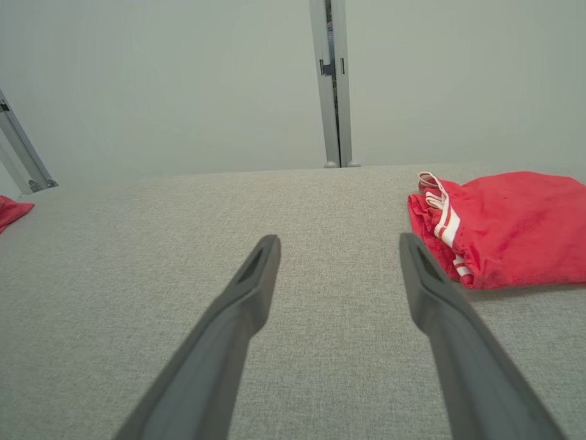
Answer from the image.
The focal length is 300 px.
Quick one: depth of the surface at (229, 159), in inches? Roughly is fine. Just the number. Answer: 37
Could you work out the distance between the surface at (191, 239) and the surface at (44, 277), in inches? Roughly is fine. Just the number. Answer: 6
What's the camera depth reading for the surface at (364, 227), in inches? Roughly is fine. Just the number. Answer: 13
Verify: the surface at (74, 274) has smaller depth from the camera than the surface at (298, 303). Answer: No.
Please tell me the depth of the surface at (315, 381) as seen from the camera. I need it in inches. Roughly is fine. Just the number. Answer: 8
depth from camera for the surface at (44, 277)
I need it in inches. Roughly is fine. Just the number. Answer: 14
